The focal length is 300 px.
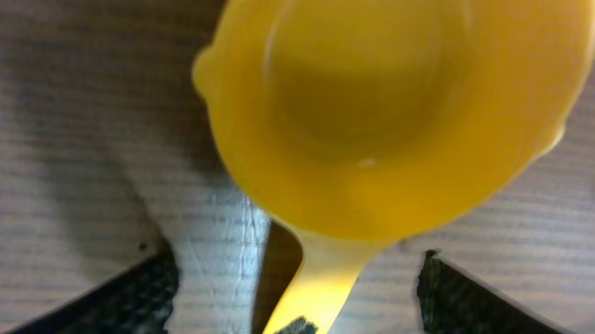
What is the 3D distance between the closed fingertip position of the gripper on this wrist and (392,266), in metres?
0.04

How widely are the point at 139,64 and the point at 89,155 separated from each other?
2.7 cm

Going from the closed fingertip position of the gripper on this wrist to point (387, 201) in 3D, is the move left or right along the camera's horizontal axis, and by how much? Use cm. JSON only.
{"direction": "right", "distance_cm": 2.1}

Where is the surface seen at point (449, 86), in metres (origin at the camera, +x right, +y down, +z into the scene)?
(0.038, -0.021, 0.076)

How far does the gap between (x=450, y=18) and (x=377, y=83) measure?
0.88 inches

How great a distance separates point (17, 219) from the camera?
0.263ft

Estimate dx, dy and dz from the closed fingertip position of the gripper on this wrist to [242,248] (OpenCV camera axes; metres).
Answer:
(-0.017, -0.008, 0.001)

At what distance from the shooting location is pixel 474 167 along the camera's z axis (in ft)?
0.22

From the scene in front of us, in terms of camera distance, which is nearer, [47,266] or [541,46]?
[541,46]

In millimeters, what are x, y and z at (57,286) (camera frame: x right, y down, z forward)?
(-74, 36, 91)

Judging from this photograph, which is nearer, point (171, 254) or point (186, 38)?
point (186, 38)

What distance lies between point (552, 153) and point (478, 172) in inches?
2.34

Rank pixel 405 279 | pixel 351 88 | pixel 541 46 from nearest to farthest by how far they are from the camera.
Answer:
pixel 541 46
pixel 351 88
pixel 405 279

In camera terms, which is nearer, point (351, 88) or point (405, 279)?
point (351, 88)

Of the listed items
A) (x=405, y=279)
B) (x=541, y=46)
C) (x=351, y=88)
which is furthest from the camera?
(x=405, y=279)

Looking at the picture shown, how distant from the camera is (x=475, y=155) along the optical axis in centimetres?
6.7

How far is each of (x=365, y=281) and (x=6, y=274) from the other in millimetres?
113

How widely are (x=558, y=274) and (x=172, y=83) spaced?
16.9 cm

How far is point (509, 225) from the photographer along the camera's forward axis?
11.2 cm

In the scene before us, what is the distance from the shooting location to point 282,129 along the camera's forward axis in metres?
0.07

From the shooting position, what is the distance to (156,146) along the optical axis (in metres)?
0.08

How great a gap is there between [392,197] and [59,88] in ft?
0.27

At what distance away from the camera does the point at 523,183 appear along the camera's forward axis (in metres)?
0.10

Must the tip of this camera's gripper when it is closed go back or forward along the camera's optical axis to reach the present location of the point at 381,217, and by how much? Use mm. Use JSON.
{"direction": "back", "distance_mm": 29}

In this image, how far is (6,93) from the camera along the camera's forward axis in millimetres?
67

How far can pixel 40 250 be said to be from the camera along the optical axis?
8.5 cm

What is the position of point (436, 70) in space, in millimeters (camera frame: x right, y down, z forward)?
(36, -25, 79)
